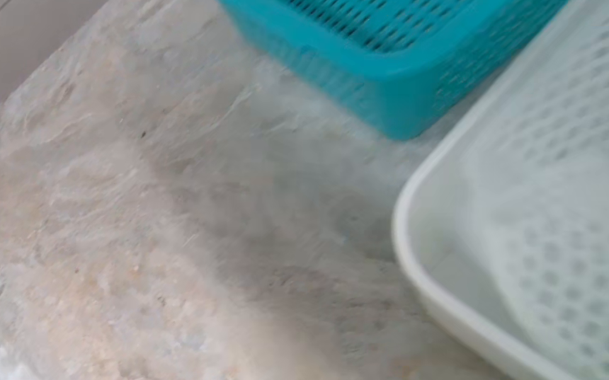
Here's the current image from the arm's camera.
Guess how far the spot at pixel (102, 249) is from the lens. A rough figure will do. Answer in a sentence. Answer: The estimated depth of the spot at pixel (102, 249) from the camera is 0.38 m.
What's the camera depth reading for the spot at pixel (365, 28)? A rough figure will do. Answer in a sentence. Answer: The range from the camera to the spot at pixel (365, 28) is 0.44 m.
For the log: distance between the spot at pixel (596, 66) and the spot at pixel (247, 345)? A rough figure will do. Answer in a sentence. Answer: Taking depth into account, the spot at pixel (596, 66) and the spot at pixel (247, 345) are 0.23 m apart.
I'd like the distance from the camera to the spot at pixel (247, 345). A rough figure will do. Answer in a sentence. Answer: The distance between the lens and the spot at pixel (247, 345) is 0.32 m.
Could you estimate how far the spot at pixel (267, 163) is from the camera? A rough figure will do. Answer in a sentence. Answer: The picture puts the spot at pixel (267, 163) at a depth of 0.39 m.
